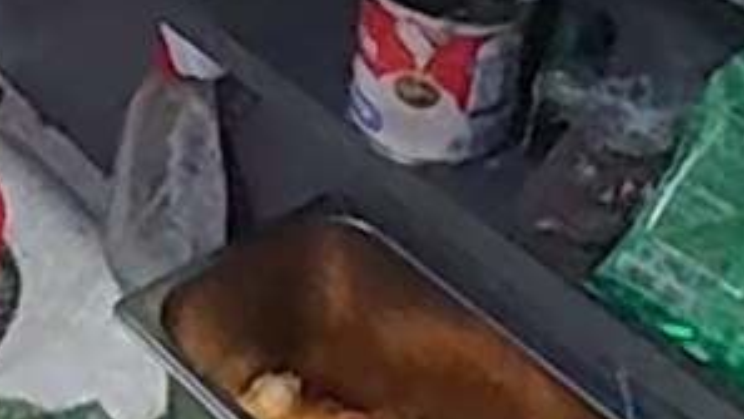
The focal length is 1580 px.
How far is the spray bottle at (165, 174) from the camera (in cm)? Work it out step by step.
Edge pixels: (168, 25), (127, 293)
Physical size ≈ 16.4 cm
Size in the image = √((168 − 127)² + (293 − 25)²) = 271 px
Depth = focal length × physical size / size in the image = 1580 × 16.4 / 271 = 95.6 cm
